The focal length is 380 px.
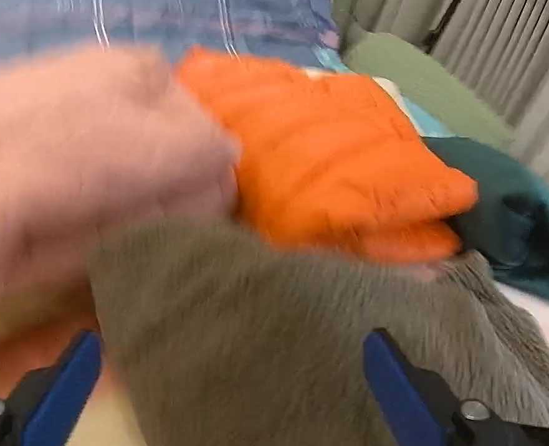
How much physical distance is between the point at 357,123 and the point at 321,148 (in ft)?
0.177

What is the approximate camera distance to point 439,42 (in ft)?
3.415

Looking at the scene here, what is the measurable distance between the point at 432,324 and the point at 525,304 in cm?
26.9

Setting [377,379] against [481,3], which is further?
[481,3]

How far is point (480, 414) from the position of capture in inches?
2.78

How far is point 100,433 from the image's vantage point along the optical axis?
17.0 centimetres

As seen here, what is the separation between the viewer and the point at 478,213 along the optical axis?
1.202 feet

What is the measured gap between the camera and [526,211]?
1.104 feet

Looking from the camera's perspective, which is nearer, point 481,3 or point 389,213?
point 389,213

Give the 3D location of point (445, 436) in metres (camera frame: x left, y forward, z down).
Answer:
(-0.038, 0.068, 0.045)

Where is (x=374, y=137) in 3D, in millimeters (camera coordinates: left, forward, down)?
(-86, 315, -72)

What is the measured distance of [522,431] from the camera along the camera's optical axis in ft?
0.224

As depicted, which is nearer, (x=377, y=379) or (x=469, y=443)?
(x=469, y=443)

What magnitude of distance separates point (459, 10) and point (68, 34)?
1073 mm

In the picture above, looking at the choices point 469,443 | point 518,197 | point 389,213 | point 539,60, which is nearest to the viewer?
point 469,443

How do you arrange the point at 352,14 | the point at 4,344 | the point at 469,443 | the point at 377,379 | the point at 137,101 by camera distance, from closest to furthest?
1. the point at 469,443
2. the point at 377,379
3. the point at 4,344
4. the point at 137,101
5. the point at 352,14

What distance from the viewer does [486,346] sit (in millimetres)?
157

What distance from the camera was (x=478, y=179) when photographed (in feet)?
1.288

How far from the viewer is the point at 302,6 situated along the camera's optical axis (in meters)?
0.981

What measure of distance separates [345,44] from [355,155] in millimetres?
1004

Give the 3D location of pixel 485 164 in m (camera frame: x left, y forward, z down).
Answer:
(-0.266, 0.428, -0.074)

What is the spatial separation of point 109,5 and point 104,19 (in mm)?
39

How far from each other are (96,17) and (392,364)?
86.3 cm
